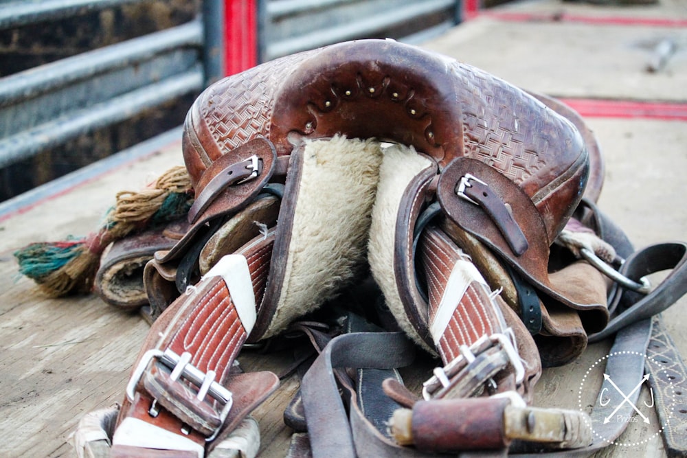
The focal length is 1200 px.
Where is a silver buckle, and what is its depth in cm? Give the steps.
Location: (187, 375)
Edge pixels: (141, 360), (232, 402)
Span in the image = √((232 − 141)² + (402 − 360)²) = 100 px
Real span ≈ 8.1 cm
Distance from the camera = focal length × real span / span in the image = 1200 × 8.1 / 100 = 97.2 cm
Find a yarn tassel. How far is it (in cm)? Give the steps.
Location: (117, 225)
Edge pixels: (34, 280), (189, 180)
Span in the image = √((189 − 34)² + (280 − 180)²) = 184 px
Real span ≈ 19.6 cm
Distance from the camera = focal length × real span / span in the image = 1200 × 19.6 / 184 = 127.8 cm
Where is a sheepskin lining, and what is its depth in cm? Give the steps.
Location: (346, 224)
Edge pixels: (274, 334), (373, 142)
Span in the image = √((373 − 274)² + (334 − 142)²) = 216 px
Real span ≈ 20.2 cm
Distance from the camera = focal length × real span / span in the image = 1200 × 20.2 / 216 = 112.2 cm
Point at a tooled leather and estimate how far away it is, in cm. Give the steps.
Location: (396, 106)
Edge pixels: (206, 90), (582, 142)
Span in the image = √((582 − 206)² + (142 − 90)²) = 380 px
Real span ≈ 35.6 cm
Distance from the camera = focal length × real span / span in the image = 1200 × 35.6 / 380 = 112.4 cm
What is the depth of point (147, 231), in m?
1.272
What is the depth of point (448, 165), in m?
1.083
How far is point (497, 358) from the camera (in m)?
0.954
